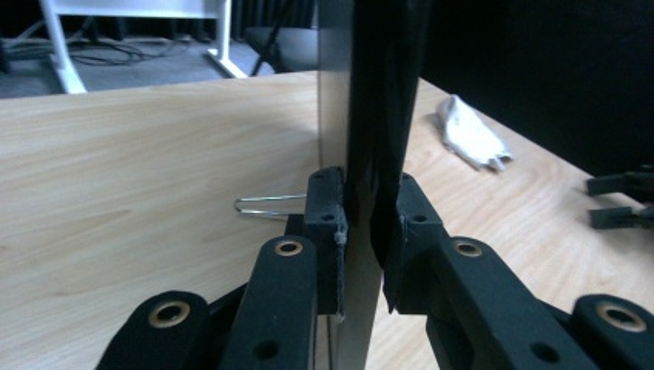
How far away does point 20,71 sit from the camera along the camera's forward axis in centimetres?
137.5

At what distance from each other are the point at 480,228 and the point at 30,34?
6.358 feet

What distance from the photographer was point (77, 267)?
0.697ft

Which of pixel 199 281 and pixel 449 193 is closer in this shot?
pixel 199 281

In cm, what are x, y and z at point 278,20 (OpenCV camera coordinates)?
(-13.7, -46.2, 93.6)

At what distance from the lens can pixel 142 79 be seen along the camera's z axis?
1.562 meters

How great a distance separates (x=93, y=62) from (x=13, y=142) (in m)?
1.622

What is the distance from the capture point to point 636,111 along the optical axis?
3.230ft

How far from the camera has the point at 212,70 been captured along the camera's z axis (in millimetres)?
1788

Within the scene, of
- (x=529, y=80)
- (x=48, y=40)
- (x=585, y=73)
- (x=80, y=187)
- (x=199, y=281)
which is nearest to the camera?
(x=199, y=281)

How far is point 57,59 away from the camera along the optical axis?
4.603 ft

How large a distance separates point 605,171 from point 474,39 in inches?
25.96

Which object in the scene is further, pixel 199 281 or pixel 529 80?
pixel 529 80

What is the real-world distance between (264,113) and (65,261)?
0.852ft

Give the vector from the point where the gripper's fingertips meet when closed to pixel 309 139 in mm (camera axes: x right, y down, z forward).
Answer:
(-30, -61, 279)

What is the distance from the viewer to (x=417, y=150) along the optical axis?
43.3 cm

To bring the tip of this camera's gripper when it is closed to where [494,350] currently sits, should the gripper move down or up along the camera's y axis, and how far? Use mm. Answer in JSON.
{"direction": "down", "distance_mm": 17}

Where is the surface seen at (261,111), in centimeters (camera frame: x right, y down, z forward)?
(-8.1, -9.1, 41.5)

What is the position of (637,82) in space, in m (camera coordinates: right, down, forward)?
(0.905, -0.301, 0.970)

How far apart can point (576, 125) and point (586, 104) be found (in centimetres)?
7.3

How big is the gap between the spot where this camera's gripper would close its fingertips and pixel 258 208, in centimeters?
18.9

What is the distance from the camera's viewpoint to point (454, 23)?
1.349 meters

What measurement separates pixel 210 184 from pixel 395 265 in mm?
248

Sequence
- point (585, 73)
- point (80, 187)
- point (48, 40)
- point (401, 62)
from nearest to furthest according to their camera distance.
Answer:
1. point (401, 62)
2. point (80, 187)
3. point (585, 73)
4. point (48, 40)

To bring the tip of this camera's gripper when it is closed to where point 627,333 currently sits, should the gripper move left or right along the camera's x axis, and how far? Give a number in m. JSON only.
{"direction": "right", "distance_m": 0.037}

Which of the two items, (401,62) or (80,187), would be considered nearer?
(401,62)

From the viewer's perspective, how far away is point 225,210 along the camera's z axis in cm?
27.8
